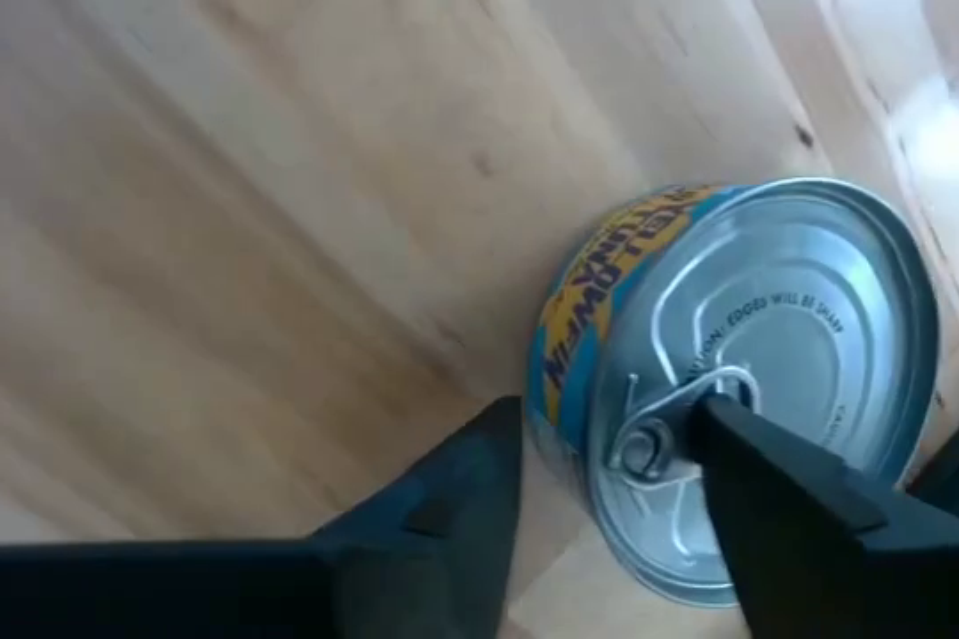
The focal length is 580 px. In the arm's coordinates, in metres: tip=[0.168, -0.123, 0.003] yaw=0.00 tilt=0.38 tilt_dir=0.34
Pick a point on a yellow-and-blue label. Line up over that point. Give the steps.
Yellow-and-blue label: pixel (592, 291)
Going straight down, the gripper lands at: (619, 420)
Error right in the image ≈ -0.008 m
Error up in the image ≈ 0.025 m
Image right, in the arm's axes = (cos(yaw), sin(yaw)) = (cos(0.00), sin(0.00)) = (1.000, 0.000)
Image up, in the arm's axes = (-sin(yaw), cos(yaw)) = (0.000, 1.000)
Move = error right × image right + error up × image up = -0.008 × (1.000, 0.000) + 0.025 × (0.000, 1.000) = (-0.008, 0.025) m
Target = tip + move = (0.168, -0.123) + (-0.008, 0.025) = (0.160, -0.098) m
Distance to move = √((-0.008)² + 0.025²) = 0.026 m
Lined up before moving (within 0.02 m)? 0.026 ≥ 0.02, so no
